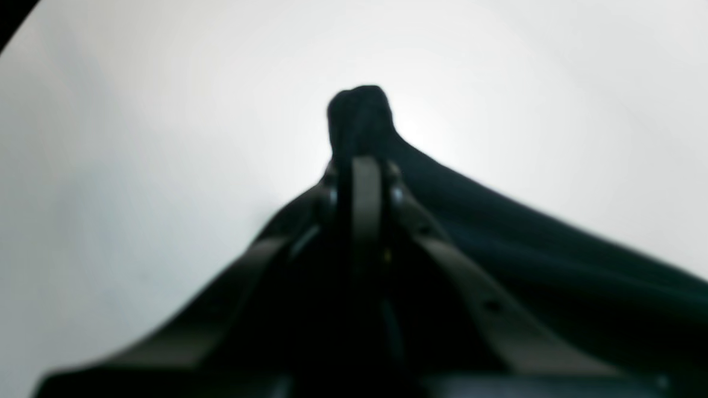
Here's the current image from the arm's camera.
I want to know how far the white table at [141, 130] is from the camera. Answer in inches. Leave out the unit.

7.7

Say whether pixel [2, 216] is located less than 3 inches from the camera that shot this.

no

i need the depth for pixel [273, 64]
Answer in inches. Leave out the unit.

8.7

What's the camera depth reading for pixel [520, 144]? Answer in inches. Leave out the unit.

8.9

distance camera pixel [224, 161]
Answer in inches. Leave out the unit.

7.7

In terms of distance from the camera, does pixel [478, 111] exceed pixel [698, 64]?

no

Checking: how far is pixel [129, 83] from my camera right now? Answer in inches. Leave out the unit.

8.1

